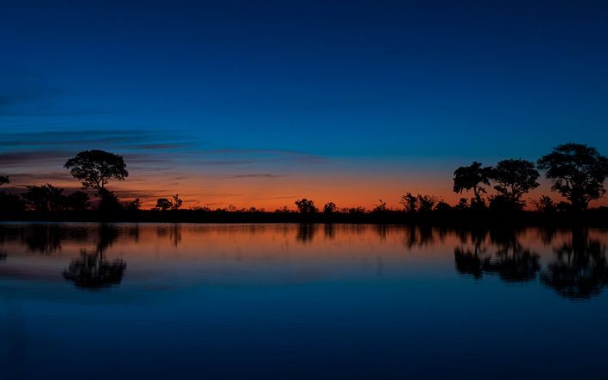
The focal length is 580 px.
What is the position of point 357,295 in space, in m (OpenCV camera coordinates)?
(1.52, 3.03, 16.66)

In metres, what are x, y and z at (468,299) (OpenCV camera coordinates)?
(4.62, 3.07, 16.37)

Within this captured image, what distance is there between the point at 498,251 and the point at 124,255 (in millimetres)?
19931

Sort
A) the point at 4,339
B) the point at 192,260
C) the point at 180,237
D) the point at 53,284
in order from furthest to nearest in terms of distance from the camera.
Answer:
the point at 180,237
the point at 192,260
the point at 53,284
the point at 4,339

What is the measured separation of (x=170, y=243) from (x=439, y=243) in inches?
682

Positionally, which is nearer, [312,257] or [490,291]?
[490,291]

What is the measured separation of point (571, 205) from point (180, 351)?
79.2m

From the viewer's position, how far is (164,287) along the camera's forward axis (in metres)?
17.6

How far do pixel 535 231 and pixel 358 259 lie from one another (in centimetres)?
3843

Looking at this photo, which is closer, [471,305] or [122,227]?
[471,305]

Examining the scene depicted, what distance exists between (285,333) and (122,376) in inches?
150

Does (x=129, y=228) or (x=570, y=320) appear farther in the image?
(x=129, y=228)

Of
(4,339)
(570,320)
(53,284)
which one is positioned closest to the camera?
(4,339)

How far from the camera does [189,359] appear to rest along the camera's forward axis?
32.1ft

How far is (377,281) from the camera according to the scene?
19579mm

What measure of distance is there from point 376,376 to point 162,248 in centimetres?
2443

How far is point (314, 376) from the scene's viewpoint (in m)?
9.02

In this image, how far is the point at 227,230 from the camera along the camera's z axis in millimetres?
54065

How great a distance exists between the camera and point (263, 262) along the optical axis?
2515 centimetres

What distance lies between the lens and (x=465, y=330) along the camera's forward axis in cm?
1246

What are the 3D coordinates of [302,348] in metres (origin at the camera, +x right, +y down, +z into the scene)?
(-0.02, 2.91, 10.68)

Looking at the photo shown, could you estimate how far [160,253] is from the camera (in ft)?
94.0

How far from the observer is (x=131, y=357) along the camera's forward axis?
32.3 feet
